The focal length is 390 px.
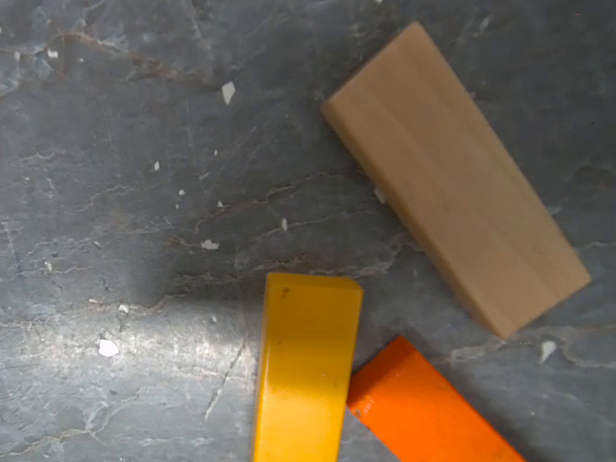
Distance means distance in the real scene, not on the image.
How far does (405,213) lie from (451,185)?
0.045 feet

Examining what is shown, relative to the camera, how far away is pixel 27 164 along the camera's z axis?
0.118 m

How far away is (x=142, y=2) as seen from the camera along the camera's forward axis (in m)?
0.119

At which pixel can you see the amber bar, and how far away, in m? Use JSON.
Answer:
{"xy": [305, 405], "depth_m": 0.134}

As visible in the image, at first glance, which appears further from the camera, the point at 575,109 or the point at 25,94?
the point at 575,109

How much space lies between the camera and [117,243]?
12.9 centimetres

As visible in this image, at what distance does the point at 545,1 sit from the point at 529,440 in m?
0.139

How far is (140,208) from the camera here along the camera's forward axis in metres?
0.128

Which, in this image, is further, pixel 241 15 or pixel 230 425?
pixel 230 425

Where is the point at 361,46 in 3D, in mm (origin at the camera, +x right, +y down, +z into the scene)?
(14, -53, 135)

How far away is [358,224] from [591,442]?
0.384 feet

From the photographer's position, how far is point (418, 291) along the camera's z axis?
0.497ft

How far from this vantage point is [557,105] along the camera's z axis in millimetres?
149

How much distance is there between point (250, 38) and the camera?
0.419ft

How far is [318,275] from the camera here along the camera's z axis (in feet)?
0.472

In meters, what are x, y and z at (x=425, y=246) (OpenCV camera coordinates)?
(0.035, 0.006, 0.140)

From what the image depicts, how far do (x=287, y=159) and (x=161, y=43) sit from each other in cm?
5.4
